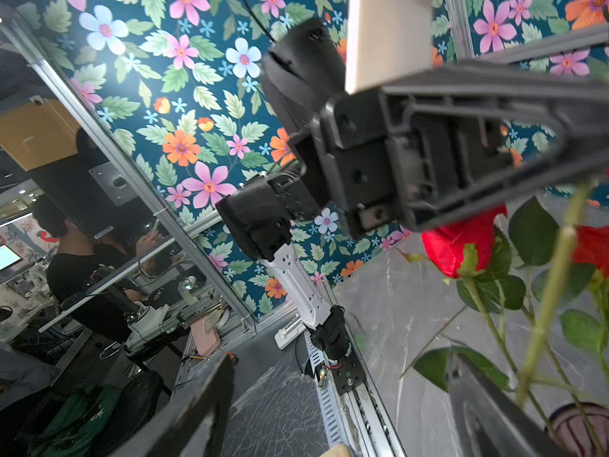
**Who is nearer to the camera, the spot at pixel (397, 24) or the spot at pixel (357, 261)?**
spot at pixel (397, 24)

**What's the distance to the spot at pixel (402, 402) from the camera position, in inches? Leave out the unit.**
19.8

**Depth check: which is nearer the camera, the spot at pixel (99, 388) or the spot at pixel (300, 409)?**
spot at pixel (300, 409)

**How far is the spot at pixel (300, 409) located from the spot at pixel (99, 388), in inches? Leave out the unit.**
47.9

